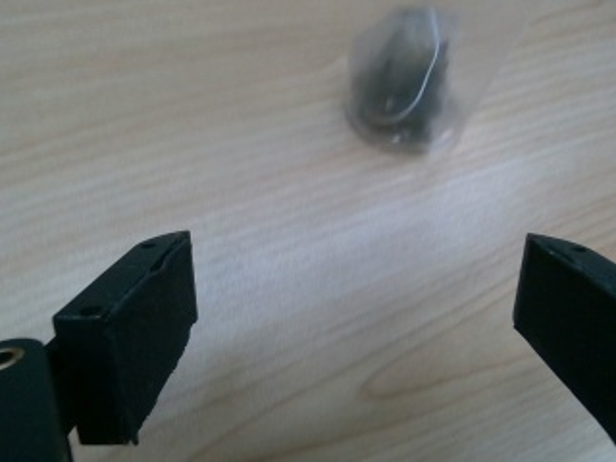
**Question:** distance camera the surface at <489, 54>
Use centimeters.
**Answer:** 19.2

**Question:** Does the surface at <466, 345> lie beyond 25 cm of the camera?
**Answer:** no

**Question:** Please determine whether the surface at <216, 391> is closer to the camera than the surface at <459, 231>.
**Answer:** yes

